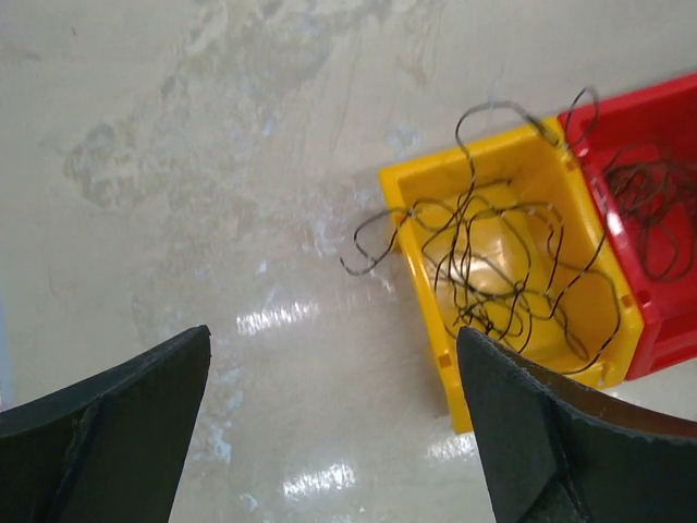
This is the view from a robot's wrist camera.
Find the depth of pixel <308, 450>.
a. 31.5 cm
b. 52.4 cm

a. 31.5 cm

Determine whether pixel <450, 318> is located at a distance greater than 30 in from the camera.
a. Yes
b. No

b. No

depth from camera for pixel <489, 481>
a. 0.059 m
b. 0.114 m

b. 0.114 m

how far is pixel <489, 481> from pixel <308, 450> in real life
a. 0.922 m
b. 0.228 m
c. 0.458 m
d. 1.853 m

b. 0.228 m

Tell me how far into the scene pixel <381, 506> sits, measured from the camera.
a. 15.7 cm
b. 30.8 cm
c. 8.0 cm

b. 30.8 cm

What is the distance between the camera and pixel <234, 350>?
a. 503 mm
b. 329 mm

b. 329 mm

